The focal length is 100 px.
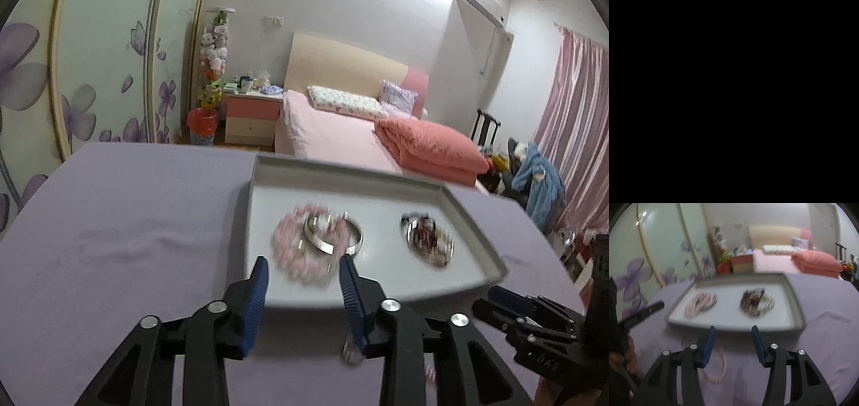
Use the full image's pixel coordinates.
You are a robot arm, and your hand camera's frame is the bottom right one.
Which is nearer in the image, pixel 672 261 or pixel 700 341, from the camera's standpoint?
pixel 700 341

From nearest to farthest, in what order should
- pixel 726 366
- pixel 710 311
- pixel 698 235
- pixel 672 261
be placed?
pixel 726 366, pixel 710 311, pixel 672 261, pixel 698 235

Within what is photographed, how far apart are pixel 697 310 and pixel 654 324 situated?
199mm

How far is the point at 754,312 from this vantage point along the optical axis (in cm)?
19.8

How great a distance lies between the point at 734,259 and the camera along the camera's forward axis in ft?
5.824

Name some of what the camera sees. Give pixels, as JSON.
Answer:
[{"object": "thin pink beaded bracelet", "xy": [717, 365]}]

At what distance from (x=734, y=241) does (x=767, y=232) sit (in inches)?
29.27

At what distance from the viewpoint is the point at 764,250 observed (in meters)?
1.499

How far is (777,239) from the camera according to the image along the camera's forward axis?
1488 millimetres

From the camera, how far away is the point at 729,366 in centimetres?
13.5

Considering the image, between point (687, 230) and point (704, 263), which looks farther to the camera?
point (704, 263)

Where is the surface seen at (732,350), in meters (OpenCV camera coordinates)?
(-0.002, 0.080, 0.156)

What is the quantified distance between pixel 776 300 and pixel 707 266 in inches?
69.92

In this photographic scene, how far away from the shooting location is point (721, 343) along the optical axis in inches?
6.73

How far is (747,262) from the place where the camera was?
175.8 cm

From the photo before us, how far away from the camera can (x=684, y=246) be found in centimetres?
107.7

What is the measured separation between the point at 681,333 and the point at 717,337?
0.099m

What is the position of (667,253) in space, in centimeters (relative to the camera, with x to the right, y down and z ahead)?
(-78.8, -61.4, 81.8)
